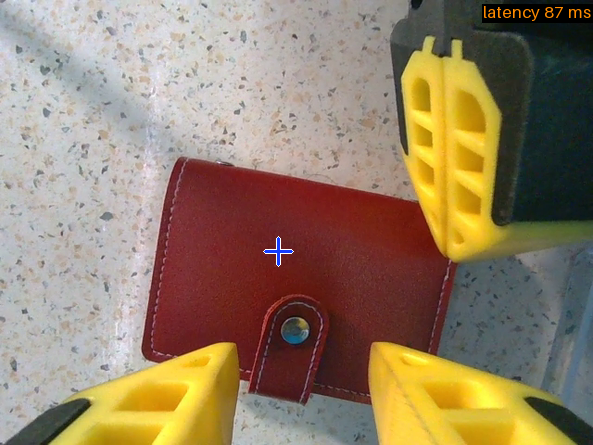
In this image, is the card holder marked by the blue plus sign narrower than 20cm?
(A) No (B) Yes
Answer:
(B) Yes
